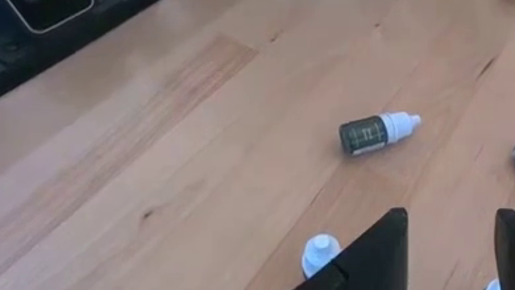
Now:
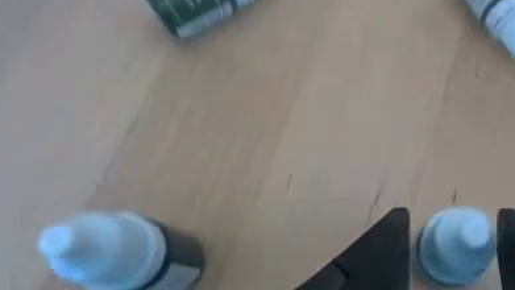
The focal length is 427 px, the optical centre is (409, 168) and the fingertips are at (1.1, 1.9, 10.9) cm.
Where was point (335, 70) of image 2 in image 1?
[436, 190]
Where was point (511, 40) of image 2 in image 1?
out of view
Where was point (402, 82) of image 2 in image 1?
[476, 205]
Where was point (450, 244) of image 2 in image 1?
out of view
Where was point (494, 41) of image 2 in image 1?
out of view
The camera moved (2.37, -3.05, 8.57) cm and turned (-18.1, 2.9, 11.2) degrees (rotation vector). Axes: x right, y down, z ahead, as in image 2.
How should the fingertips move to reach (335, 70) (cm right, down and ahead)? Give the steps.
In image 1: (436, 190)
Lens distortion: small
With the camera's turn undone = (436, 190) rotated by (18.1, -2.9, -11.2) degrees = (405, 50)
Shift in x = 405 - 335 = 70 px
Pixels from centre = 405 - 409 = -4 px
Depth = (focal length * move right - pixels from centre * move ahead) / shift = (427 * 2.37 - (-4) * 8.57) / 70 = (1011.99 - (-34.28)) / 70 = 1046.27 / 70 = 14.9 cm
Right of the camera = (x - centre x) * depth / focal length = (335 - 409) * 14.9 / 427 = -2.6 cm
Down from the camera = (y - centre y) * depth / focal length = (70 - 168) * 14.9 / 427 = -3.4 cm
Offset = (right, down, depth) - fingertips = (-2.6, -3.4, 14.9) - (1.1, 1.9, 10.9) = (-3.7, -5.3, 4.0) cm
Would closing now pinch that exact spot? no
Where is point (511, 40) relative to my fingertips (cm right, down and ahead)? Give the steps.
In image 1: out of view, so can't triangulate
Depth by eye ~ 14.4 cm
Right of the camera = (x - centre x) * depth / focal length = (511 - 409) * 14.4 / 427 = 3.4 cm
Down from the camera = (y - centre y) * depth / focal length = (40 - 168) * 14.4 / 427 = -4.3 cm
Offset = (right, down, depth) - fingertips = (3.4, -4.3, 14.4) - (1.1, 1.9, 10.9) = (2.3, -6.2, 3.5) cm
Would closing now pinch that exact spot? no
